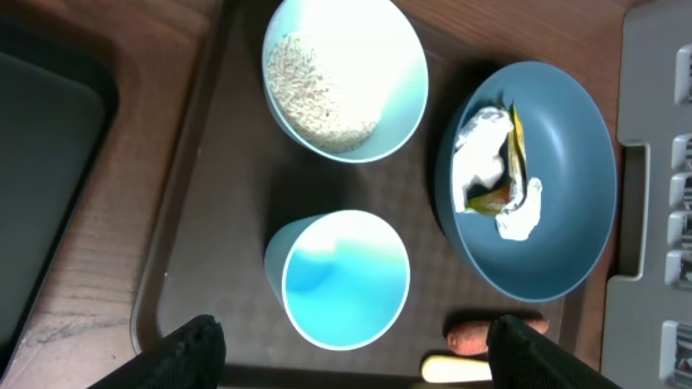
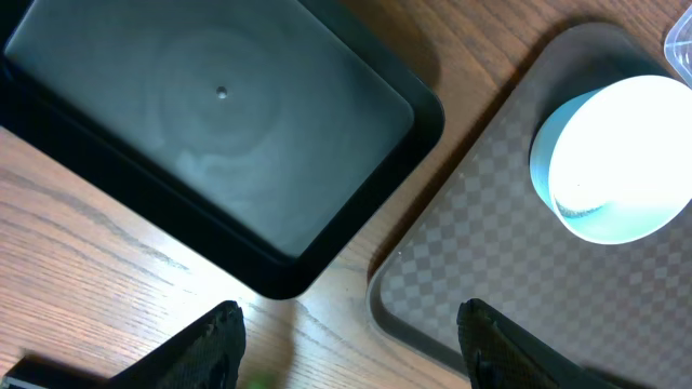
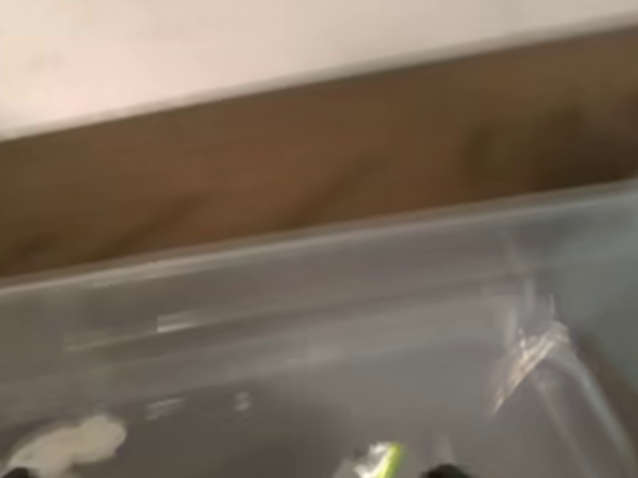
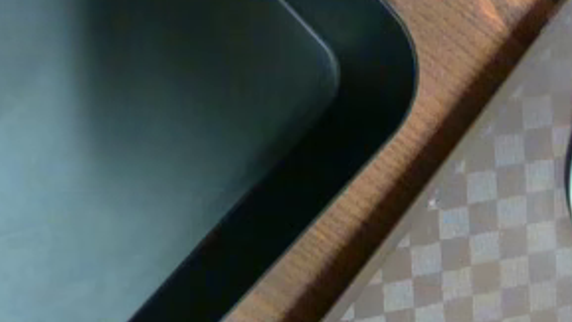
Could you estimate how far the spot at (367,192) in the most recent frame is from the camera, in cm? 25 centimeters
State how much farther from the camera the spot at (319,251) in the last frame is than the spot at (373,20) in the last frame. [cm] 4 centimeters
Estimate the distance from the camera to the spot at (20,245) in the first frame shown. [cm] 23 centimeters
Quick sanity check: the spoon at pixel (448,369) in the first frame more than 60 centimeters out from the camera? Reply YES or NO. NO
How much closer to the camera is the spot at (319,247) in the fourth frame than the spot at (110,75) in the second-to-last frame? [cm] 9 centimeters
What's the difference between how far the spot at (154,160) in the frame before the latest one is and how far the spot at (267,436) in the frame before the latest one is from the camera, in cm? 7 centimeters
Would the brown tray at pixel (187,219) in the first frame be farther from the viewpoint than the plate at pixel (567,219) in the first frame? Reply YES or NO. NO
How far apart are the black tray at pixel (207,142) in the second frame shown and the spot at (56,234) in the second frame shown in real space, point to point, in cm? 14 centimeters
